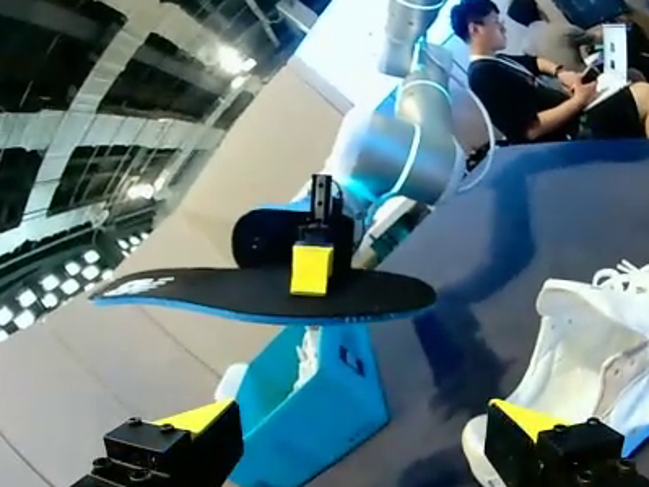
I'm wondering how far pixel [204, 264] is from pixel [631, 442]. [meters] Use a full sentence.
Taking depth into account, pixel [631, 442] and pixel [204, 264] are 2.89 meters apart.

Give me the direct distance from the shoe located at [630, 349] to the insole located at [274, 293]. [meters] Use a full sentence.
distance from the shoe located at [630, 349] to the insole located at [274, 293] is roughly 0.23 meters

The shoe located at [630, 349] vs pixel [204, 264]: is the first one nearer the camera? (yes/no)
yes

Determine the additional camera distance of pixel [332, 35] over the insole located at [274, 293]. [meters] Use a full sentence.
The additional distance from the camera to pixel [332, 35], beyond the insole located at [274, 293], is 1.58 meters.

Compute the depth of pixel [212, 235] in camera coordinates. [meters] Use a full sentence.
Pixel [212, 235] appears at a camera distance of 2.83 meters.

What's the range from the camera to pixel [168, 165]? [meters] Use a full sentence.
The camera is separated from pixel [168, 165] by 6.98 meters.

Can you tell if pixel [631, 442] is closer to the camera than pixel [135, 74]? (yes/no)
yes

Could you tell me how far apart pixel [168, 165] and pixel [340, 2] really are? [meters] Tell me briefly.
Straight-line distance, pixel [168, 165] to pixel [340, 2]: 6.43 meters.

